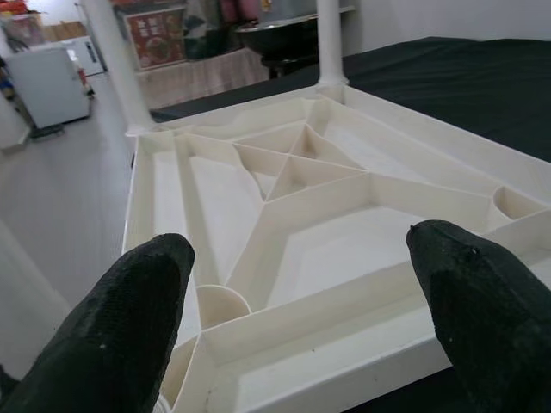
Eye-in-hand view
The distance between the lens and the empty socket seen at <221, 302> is 7.4 in.
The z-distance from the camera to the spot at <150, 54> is 43.3 in.
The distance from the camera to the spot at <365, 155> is 13.5 in.
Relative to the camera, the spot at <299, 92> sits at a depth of 19.2 in.
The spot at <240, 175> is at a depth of 13.4 in.
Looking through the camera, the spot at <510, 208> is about 8.8 in away.
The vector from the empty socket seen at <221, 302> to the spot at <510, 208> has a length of 7.5 in.
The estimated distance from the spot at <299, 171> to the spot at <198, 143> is 6.1 in.
